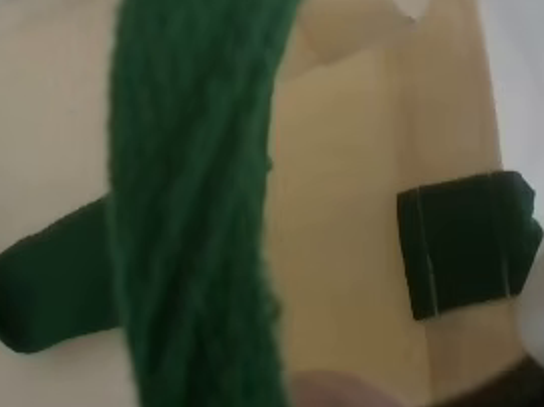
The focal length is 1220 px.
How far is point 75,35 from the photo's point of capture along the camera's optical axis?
1.602 feet

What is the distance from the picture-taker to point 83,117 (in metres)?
0.481

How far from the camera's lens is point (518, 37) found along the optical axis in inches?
20.74

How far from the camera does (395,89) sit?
46.7 centimetres

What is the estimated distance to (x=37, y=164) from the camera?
47.5cm

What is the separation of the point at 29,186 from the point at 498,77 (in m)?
0.201

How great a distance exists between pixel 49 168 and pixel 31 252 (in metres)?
0.063

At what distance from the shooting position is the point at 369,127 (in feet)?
1.516

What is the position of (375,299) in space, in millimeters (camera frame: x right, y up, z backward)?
(37, -35, -446)

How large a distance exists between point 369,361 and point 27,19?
19.2cm

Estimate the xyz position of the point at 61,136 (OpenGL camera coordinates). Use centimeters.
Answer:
(-8.3, 2.7, -47.8)

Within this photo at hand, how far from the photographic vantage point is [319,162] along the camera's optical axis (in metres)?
0.457

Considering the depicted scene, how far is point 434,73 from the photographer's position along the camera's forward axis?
0.471 m

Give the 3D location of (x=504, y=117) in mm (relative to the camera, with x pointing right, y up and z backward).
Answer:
(96, 35, -518)

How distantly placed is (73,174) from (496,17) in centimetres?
19.2

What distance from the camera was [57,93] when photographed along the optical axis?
0.481 meters
